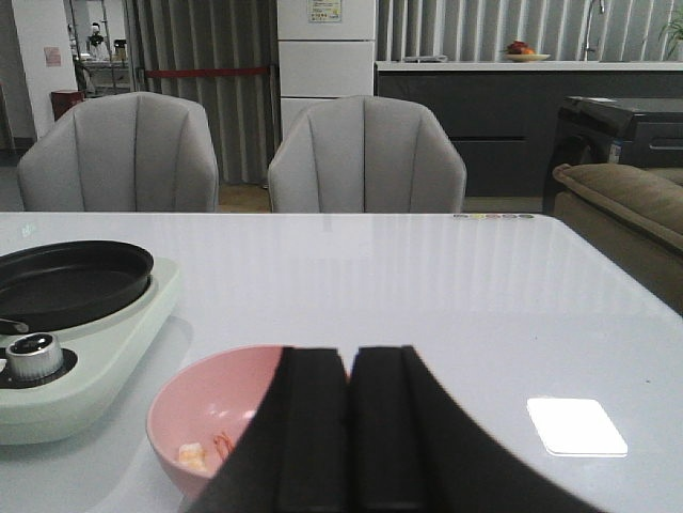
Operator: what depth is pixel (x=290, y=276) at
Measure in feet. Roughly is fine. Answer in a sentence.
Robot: In this image, the depth of pixel (x=290, y=276) is roughly 2 feet.
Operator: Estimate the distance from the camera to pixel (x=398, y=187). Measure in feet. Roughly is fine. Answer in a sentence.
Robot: Relative to the camera, pixel (x=398, y=187) sits at a depth of 4 feet.
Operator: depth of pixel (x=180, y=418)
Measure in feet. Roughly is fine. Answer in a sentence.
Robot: The depth of pixel (x=180, y=418) is 1 foot.
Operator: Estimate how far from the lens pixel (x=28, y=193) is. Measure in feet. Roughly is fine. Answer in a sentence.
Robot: The distance from the camera to pixel (x=28, y=193) comes out to 4 feet.
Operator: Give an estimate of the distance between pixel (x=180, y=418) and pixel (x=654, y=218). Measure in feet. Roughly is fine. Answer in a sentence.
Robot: The actual distance between pixel (x=180, y=418) and pixel (x=654, y=218) is close to 4 feet.
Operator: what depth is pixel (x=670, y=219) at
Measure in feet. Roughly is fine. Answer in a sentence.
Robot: The distance from the camera to pixel (x=670, y=219) comes out to 4 feet.
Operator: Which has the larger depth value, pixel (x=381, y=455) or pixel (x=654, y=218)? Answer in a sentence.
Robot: Comparing pixel (x=381, y=455) with pixel (x=654, y=218), the object at greater depth is pixel (x=654, y=218).
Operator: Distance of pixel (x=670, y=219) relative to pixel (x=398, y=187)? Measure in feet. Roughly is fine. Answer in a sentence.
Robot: From pixel (x=398, y=187) to pixel (x=670, y=219) it is 2 feet.
